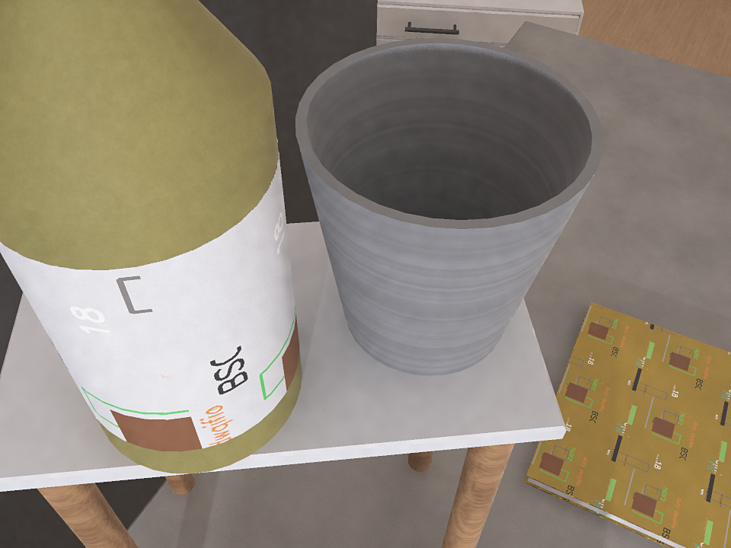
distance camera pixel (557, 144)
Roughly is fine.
approx. 207mm
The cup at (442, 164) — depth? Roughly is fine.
approx. 242mm
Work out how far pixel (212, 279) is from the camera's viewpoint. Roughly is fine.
approx. 152mm
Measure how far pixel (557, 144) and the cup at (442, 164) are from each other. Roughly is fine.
approx. 47mm
